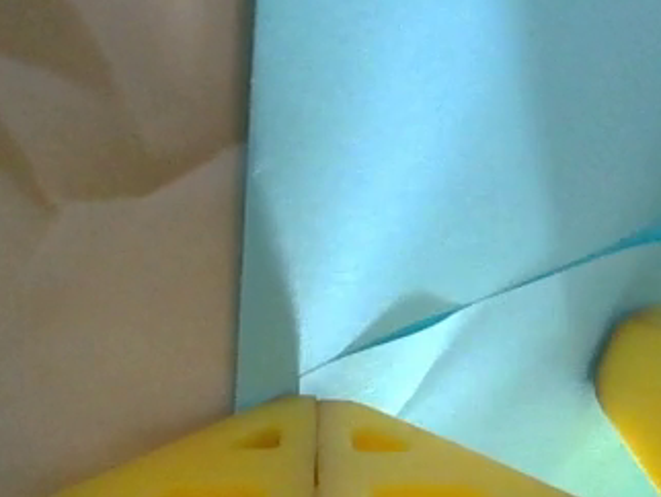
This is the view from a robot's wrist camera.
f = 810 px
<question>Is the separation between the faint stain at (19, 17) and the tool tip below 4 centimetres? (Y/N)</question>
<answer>N</answer>
